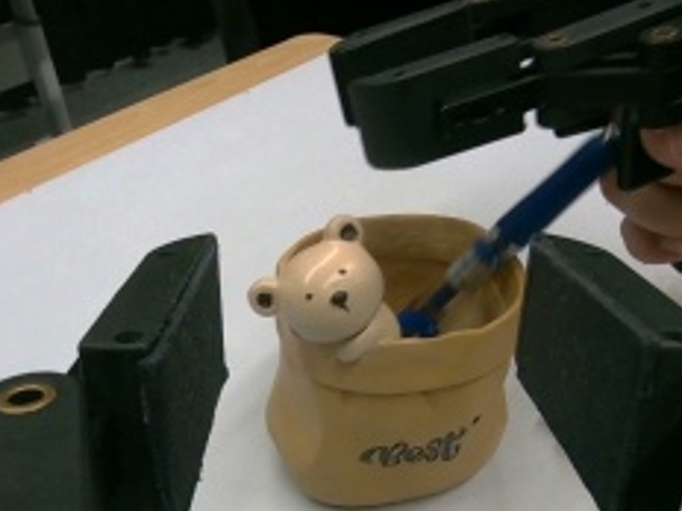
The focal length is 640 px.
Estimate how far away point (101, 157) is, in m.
0.481
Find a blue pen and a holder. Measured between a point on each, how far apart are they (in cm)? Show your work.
Blue pen: pixel (507, 233), depth: about 19.1 cm
Holder: pixel (389, 365), depth: about 18.0 cm
Difference across the image: about 5.3 cm
Depth difference = 19.1 - 18.0 = 1.1 cm
Distance = sqrt(difference across the image^2 + depth difference^2) = sqrt(5.3^2 + 1.1^2) = 5.4 cm
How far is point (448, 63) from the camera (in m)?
0.148
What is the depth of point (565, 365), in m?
0.098
